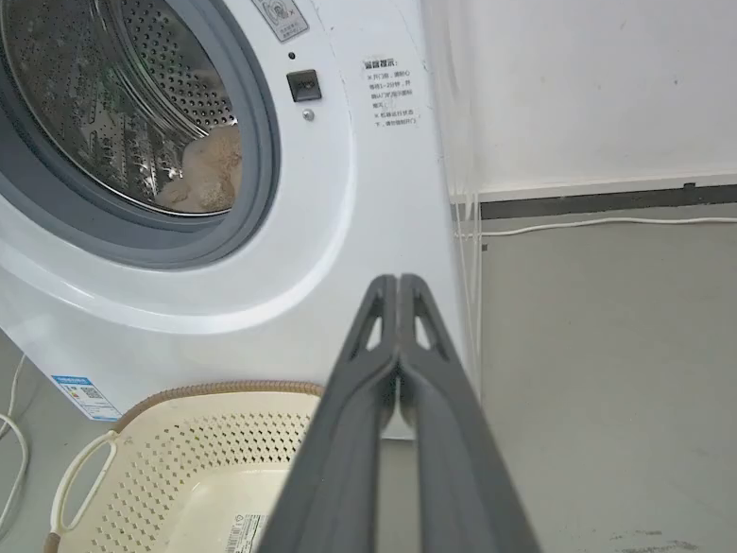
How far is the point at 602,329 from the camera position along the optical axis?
2.314 ft

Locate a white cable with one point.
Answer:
[682, 218]

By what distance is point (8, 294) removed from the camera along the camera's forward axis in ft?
1.88

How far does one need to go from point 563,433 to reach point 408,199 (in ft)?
1.37

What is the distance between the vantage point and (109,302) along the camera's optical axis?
0.56 m

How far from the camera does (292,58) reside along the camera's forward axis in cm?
33.3

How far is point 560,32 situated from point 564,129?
168 millimetres

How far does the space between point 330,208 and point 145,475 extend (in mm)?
438

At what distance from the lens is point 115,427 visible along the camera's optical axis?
1.854ft

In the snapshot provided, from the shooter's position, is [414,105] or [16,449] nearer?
[414,105]

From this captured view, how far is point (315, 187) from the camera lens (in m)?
0.40

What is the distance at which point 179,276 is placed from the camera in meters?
0.51

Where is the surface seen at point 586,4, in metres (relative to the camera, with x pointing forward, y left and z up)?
(0.693, -0.341, 0.428)

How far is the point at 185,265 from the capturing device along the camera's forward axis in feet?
1.64

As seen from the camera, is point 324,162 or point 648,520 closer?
point 324,162

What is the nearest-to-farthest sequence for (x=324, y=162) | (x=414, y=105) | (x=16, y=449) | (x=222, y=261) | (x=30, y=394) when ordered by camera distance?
(x=414, y=105) → (x=324, y=162) → (x=222, y=261) → (x=16, y=449) → (x=30, y=394)

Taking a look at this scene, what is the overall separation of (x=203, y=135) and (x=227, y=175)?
0.09 metres

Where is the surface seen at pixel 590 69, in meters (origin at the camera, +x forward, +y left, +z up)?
(0.753, -0.374, 0.351)
